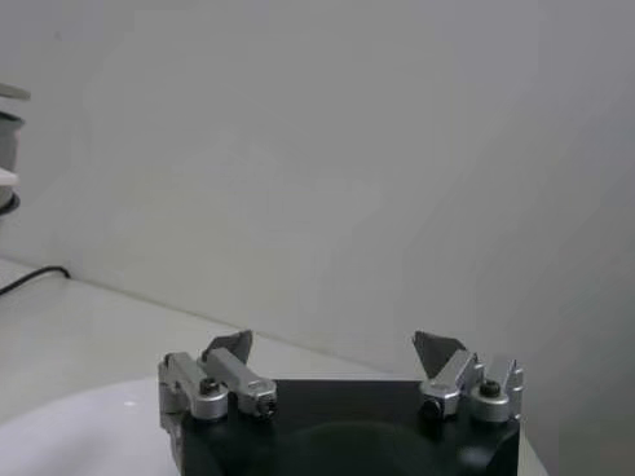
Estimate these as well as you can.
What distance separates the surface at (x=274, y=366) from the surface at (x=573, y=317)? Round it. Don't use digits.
thirty-seven centimetres
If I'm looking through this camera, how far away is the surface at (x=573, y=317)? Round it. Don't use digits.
fifty-one centimetres
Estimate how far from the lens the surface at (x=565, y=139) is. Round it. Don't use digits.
forty-eight centimetres
